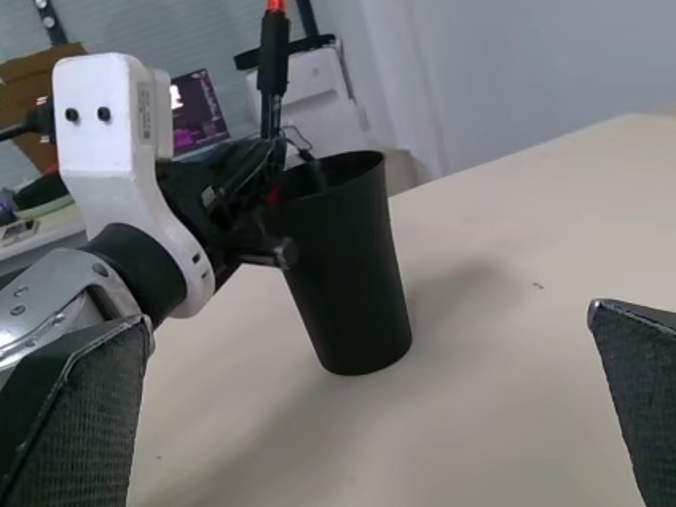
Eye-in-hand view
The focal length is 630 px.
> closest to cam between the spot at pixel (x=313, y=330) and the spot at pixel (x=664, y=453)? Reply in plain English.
Of the spot at pixel (x=664, y=453) and the spot at pixel (x=313, y=330), the one nearer the lens is the spot at pixel (x=664, y=453).
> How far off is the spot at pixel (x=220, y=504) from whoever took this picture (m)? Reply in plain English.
The estimated depth of the spot at pixel (x=220, y=504) from the camera is 0.291 metres.
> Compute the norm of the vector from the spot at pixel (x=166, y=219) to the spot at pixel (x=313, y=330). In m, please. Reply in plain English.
The distance from the spot at pixel (x=166, y=219) to the spot at pixel (x=313, y=330) is 0.136 metres.
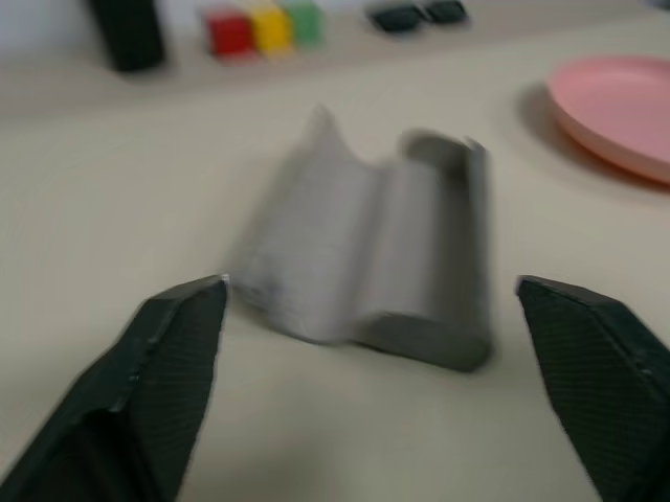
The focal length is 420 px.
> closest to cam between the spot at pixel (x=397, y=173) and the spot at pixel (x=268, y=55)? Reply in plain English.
Of the spot at pixel (x=268, y=55) and the spot at pixel (x=397, y=173), the one nearer the lens is the spot at pixel (x=397, y=173).
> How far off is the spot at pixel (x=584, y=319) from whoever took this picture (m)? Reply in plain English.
The estimated depth of the spot at pixel (x=584, y=319) from the camera is 0.074 metres.
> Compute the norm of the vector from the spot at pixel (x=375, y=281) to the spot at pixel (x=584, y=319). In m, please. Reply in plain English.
The distance from the spot at pixel (x=375, y=281) to the spot at pixel (x=584, y=319) is 0.146 metres.
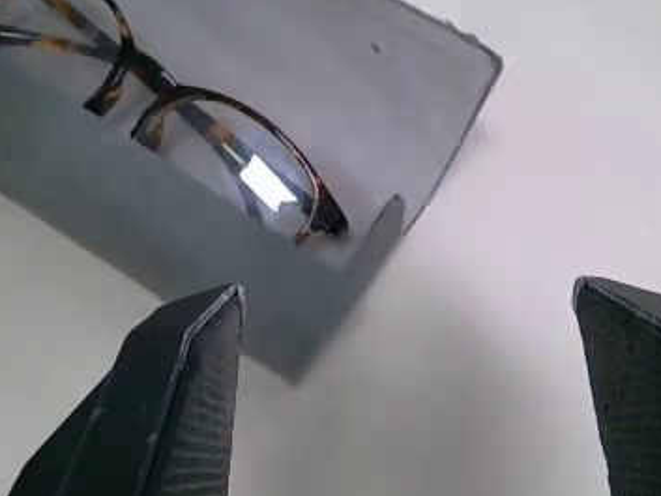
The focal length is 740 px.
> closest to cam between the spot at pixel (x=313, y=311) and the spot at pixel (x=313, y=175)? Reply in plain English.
Of the spot at pixel (x=313, y=175) and the spot at pixel (x=313, y=311), the one nearer the lens is the spot at pixel (x=313, y=311).
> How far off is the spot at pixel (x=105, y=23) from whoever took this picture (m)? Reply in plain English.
The estimated depth of the spot at pixel (x=105, y=23) from the camera is 0.216 metres.
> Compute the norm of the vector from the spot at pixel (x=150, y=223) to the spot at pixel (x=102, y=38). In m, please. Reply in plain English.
The distance from the spot at pixel (x=150, y=223) to the spot at pixel (x=102, y=38) is 0.072 metres.
